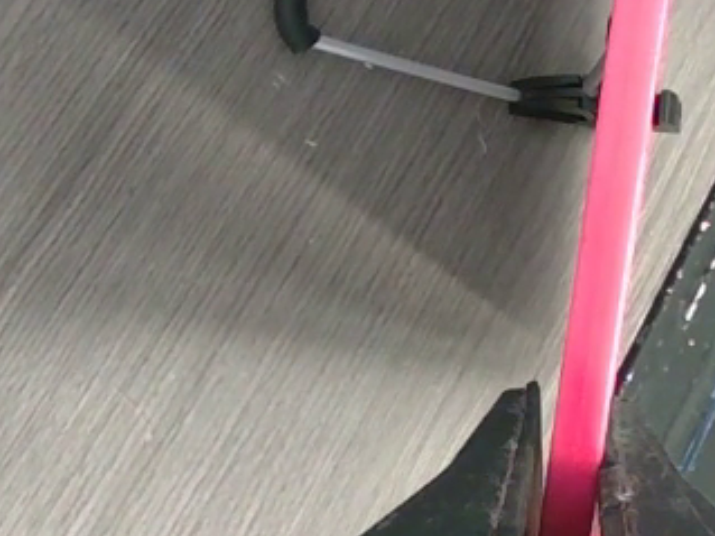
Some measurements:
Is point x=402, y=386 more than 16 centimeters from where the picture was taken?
Yes
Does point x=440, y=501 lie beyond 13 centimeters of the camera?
No
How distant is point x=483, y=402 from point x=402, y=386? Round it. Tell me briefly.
Straight-line distance, point x=402, y=386 to point x=483, y=402: 4 centimeters.
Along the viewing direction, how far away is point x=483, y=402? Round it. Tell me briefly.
The distance between the lens and point x=483, y=402 is 38 centimeters.
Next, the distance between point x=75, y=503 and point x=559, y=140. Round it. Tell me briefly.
A string stretched from point x=75, y=503 to point x=559, y=140 would measure 22 centimeters.
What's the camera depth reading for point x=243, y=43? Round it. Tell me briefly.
The camera is separated from point x=243, y=43 by 32 centimeters.
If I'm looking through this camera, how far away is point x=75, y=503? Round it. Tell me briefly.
Point x=75, y=503 has a depth from the camera of 31 centimeters.
